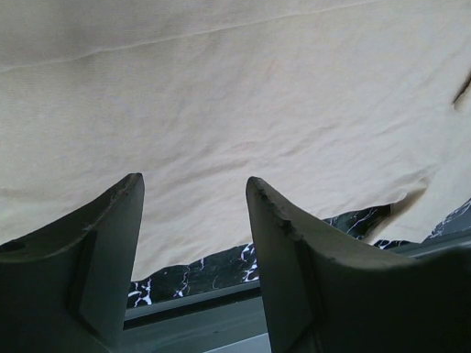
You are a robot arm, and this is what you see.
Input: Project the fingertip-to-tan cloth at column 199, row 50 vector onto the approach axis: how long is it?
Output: 7.7 cm
